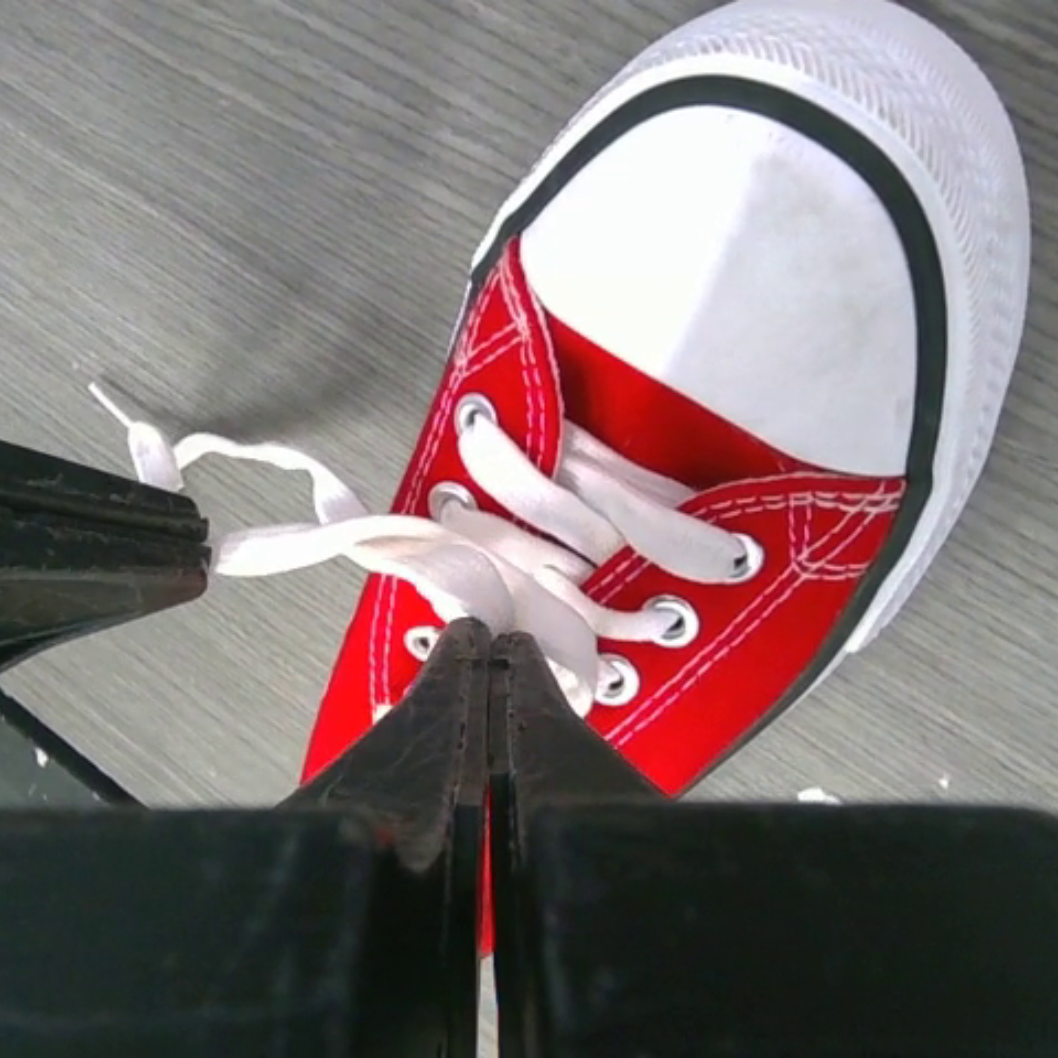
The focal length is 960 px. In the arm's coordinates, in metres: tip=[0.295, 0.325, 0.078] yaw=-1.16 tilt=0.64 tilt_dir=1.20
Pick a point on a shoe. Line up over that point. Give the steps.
Shoe: at (702, 450)
Spot straight below the gripper: (538, 593)
Error right in the picture ≈ 0.024 m
Error up in the picture ≈ 0.029 m
Picture right, in the arm's axes = (cos(yaw), sin(yaw)) = (cos(-1.16), sin(-1.16)) = (0.399, -0.917)
Picture up, in the arm's axes = (-sin(yaw), cos(yaw)) = (0.917, 0.399)
Move = error right × picture right + error up × picture up = 0.024 × (0.399, -0.917) + 0.029 × (0.917, 0.399) = (0.036, -0.010) m
Goal = tip + move = (0.295, 0.325) + (0.036, -0.010) = (0.331, 0.315) m
Distance to move = √(0.036² + (-0.010)²) = 0.037 m
Already lined up (within 0.02 m)? 0.037 ≥ 0.02, so no
